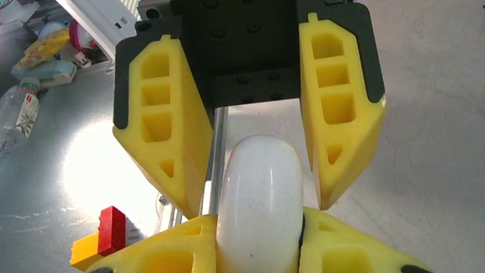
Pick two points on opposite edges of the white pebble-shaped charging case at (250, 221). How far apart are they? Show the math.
True size: about 1.9 cm
Opposite edges: (218, 221), (302, 221)
Size in the image = 302 - 218 = 84 px
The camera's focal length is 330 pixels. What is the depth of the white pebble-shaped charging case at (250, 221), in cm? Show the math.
Distance = focal length * true size / size in the image = 330 * 1.9 / 84 = 7.5 cm
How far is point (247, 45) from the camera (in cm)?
15.3
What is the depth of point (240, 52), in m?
0.155
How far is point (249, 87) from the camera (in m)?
0.163
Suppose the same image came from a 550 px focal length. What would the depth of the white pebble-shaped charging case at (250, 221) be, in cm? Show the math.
Distance = focal length * true size / size in the image = 550 * 1.9 / 84 = 12.4 cm
